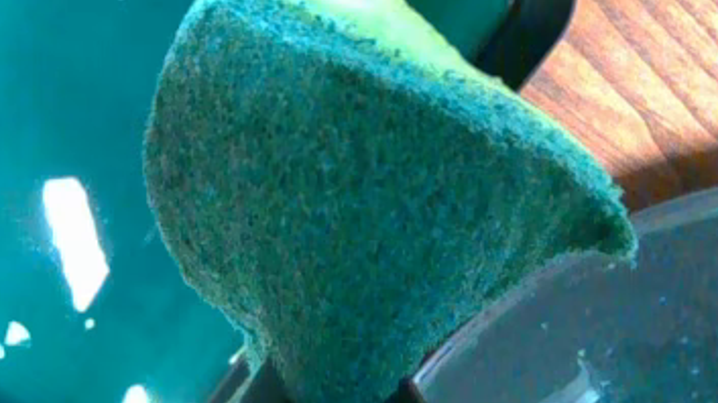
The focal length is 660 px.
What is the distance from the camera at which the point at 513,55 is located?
0.22 meters

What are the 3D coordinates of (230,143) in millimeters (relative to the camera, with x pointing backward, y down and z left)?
(-79, -7, 16)

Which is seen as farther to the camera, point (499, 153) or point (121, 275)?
point (121, 275)

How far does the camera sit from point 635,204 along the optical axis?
0.27 m

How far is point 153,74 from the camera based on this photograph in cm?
22.5

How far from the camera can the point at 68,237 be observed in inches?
9.40

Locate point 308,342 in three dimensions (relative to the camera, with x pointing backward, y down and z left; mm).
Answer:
(-79, 17, 6)

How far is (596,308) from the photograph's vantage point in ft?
0.88

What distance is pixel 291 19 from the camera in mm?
78

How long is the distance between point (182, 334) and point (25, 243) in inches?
2.65

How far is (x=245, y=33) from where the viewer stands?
76mm

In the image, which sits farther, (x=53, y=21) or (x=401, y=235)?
(x=53, y=21)

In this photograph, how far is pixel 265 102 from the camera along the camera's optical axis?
76mm

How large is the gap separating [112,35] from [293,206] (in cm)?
17.1

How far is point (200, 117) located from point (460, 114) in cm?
3.2

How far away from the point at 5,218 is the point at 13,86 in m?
0.05

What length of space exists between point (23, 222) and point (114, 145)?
0.04m

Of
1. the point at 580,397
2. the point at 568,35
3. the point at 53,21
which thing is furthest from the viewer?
the point at 580,397

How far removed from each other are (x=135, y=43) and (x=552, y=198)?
183 mm

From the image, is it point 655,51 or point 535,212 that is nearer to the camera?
point 535,212

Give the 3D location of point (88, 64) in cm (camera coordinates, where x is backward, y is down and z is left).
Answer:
(-22.0, -4.7, 9.3)

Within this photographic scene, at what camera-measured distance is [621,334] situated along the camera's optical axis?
27.7cm

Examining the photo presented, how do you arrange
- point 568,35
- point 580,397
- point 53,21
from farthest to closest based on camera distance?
point 580,397
point 568,35
point 53,21
